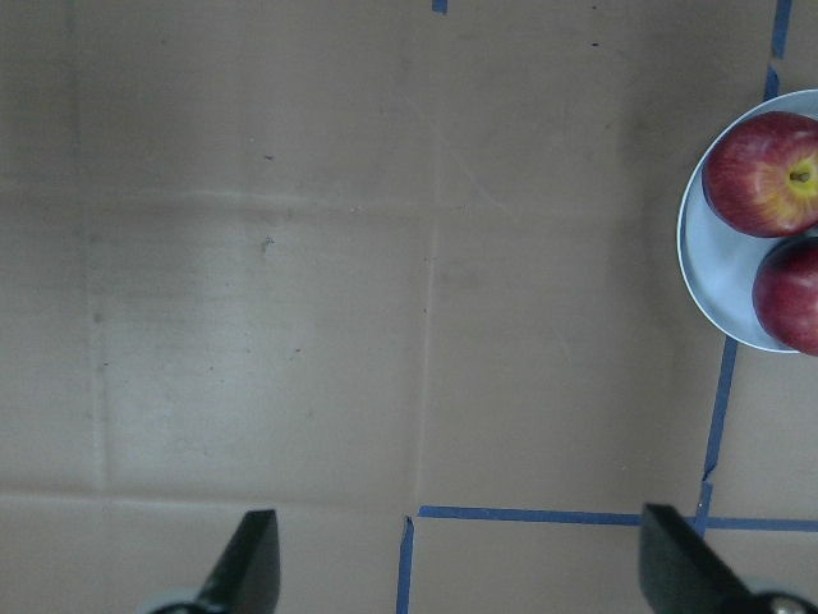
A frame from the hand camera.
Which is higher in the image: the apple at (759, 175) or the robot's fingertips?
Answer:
the apple at (759, 175)
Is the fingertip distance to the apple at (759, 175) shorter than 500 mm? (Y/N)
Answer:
Y
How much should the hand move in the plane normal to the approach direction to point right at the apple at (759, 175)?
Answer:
right: 196 mm, up: 117 mm
